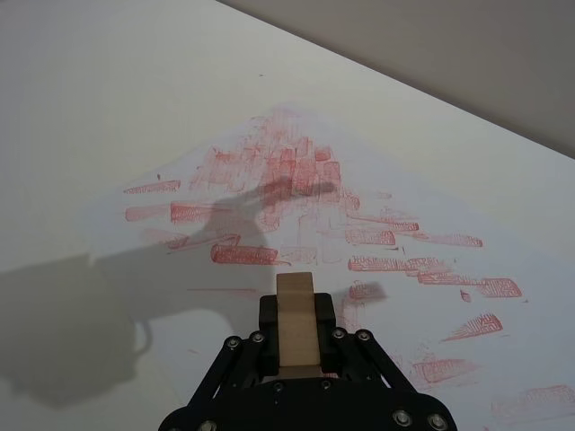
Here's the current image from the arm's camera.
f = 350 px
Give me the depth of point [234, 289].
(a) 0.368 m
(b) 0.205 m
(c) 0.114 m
b
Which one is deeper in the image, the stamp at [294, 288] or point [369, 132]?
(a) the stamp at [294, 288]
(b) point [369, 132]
b
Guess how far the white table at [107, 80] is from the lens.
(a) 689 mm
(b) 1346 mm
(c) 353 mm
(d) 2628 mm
c
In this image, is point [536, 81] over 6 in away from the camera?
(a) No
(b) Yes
b
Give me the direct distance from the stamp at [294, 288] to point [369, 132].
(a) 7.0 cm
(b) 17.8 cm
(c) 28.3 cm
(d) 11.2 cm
b
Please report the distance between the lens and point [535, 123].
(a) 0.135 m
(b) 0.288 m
b
